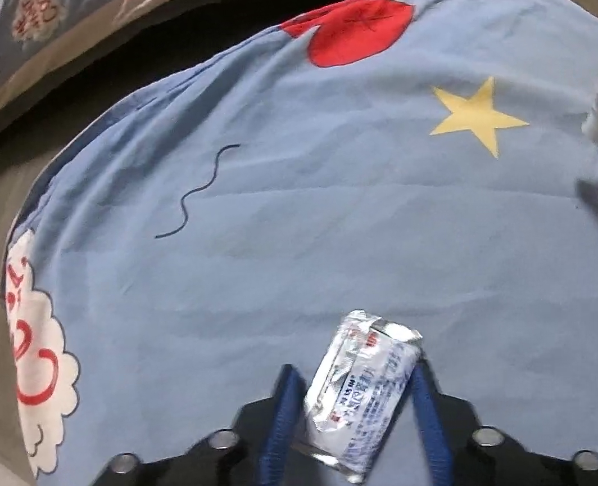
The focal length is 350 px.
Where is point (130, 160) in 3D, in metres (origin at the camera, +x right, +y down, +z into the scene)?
(-0.097, -0.049, 0.176)

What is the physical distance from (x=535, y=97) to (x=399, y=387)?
0.557ft

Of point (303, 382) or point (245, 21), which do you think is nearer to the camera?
point (303, 382)

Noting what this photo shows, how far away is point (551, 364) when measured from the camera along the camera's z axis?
0.101 metres

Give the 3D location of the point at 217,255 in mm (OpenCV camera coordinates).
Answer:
(-36, 5, 151)

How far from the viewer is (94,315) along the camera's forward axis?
0.152 meters

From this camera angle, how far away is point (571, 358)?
0.326 feet

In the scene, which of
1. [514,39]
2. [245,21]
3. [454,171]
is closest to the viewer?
[454,171]

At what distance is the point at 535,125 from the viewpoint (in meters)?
0.144

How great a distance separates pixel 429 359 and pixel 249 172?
116mm

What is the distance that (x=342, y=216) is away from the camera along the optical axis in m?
0.146

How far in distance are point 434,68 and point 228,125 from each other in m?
0.117

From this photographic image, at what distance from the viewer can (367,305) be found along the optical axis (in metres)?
0.128

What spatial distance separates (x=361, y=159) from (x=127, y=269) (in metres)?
0.124

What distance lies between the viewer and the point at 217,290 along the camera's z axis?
0.474ft

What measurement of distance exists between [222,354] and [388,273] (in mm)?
74

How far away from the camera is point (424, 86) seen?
0.164 meters

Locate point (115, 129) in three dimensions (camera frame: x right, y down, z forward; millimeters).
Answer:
(-117, -73, 188)

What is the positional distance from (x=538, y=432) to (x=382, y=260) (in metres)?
0.094

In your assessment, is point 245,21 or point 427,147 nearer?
point 427,147

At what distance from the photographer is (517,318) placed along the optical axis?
0.370ft

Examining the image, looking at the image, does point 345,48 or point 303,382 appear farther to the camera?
point 345,48

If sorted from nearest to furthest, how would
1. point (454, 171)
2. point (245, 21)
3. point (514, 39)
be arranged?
point (454, 171), point (514, 39), point (245, 21)
